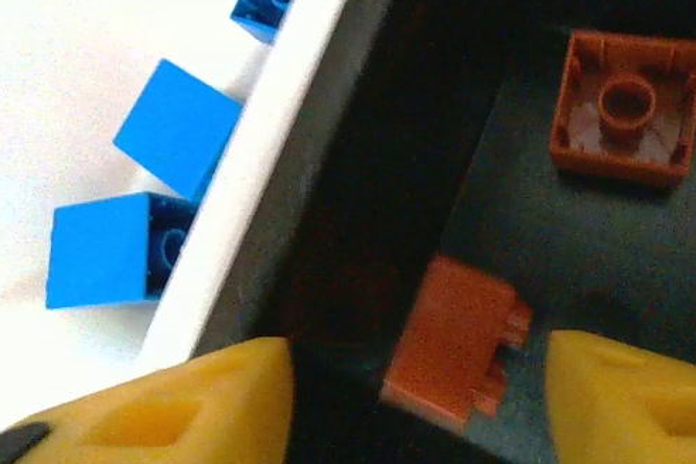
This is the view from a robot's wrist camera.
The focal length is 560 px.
If I flick the lighter blue lego at pixel <116, 245> sideways toward whichever left-or-right border of the image is farthest, does it go right or left?
right

In the camera view, which side of the lighter blue lego at pixel <116, 245>, left or right, faces away from the gripper?
left

